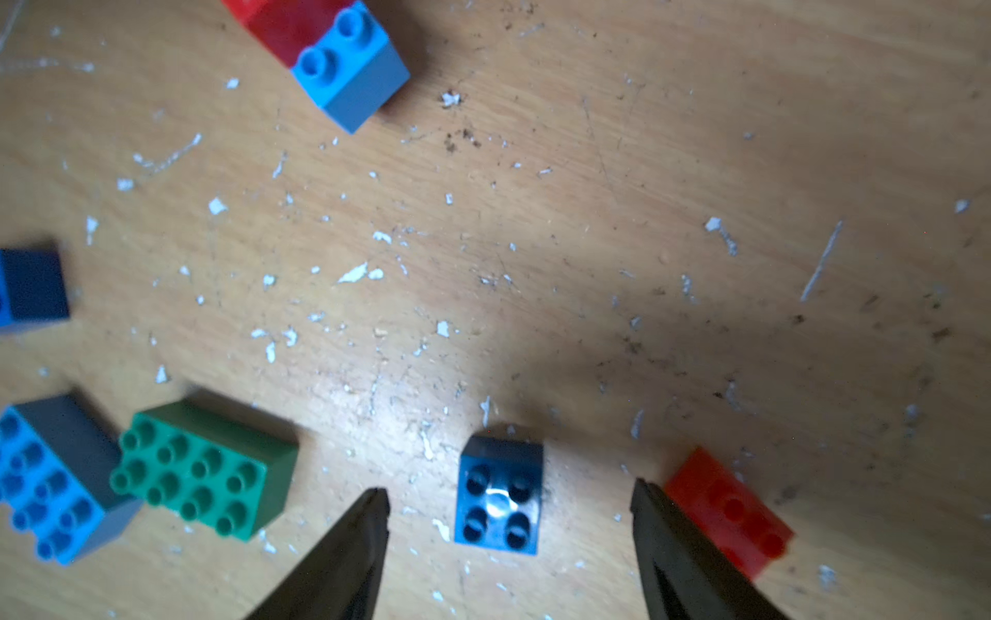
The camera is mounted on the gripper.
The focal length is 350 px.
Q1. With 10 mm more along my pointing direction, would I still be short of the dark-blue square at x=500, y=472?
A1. yep

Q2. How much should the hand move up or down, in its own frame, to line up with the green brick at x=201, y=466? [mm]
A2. 28 mm down

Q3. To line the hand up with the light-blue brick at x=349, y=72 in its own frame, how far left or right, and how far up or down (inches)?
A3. 2.0 in left; 4.0 in up

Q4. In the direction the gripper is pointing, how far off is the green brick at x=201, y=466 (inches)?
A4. 1.4 in

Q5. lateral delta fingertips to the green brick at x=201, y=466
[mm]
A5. 122 mm left

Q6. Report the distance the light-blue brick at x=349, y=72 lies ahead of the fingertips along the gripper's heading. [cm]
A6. 6.9 cm

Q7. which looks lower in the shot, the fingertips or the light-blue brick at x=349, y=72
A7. the fingertips

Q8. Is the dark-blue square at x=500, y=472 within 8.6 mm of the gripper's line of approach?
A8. nope

